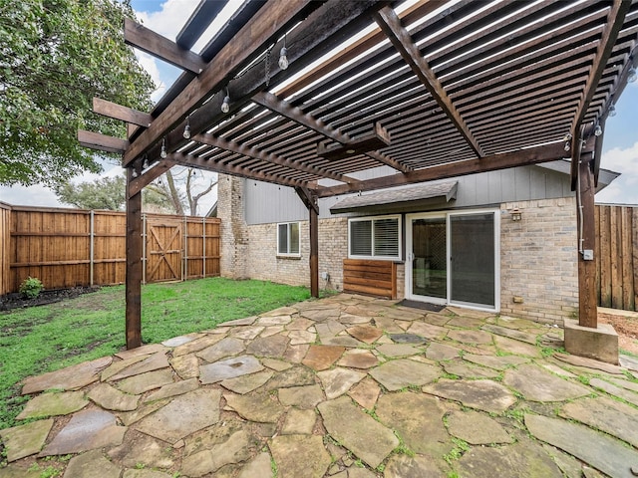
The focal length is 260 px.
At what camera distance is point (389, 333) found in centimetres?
393

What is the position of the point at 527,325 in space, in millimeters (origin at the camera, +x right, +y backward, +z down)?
(3445, -4230, 1422)

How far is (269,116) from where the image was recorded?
281 centimetres

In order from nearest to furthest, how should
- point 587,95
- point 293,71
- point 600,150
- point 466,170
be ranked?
point 293,71
point 587,95
point 600,150
point 466,170

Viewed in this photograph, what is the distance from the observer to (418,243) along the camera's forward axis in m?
5.88

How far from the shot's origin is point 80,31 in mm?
4434

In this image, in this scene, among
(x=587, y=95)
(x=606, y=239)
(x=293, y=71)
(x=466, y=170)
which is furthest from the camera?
(x=606, y=239)

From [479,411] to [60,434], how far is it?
3299 millimetres

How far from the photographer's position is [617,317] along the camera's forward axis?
4410 mm

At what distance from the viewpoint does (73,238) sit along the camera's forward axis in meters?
7.31

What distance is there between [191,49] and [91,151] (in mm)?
7157

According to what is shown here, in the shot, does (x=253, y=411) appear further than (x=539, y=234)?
No

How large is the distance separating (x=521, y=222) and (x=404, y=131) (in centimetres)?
302

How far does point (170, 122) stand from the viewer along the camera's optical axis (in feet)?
7.72

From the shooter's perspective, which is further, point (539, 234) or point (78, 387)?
point (539, 234)

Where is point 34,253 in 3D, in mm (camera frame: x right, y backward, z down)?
(-7378, -6648, 375)

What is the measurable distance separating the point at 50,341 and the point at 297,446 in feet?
13.6

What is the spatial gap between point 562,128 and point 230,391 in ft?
16.1

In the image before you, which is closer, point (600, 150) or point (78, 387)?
point (78, 387)

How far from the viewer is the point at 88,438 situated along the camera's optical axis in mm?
1896

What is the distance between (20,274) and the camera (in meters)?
6.42

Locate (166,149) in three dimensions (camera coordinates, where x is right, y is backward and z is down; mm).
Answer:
(-1796, -3029, -1054)

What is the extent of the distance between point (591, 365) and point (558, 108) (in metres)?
2.87
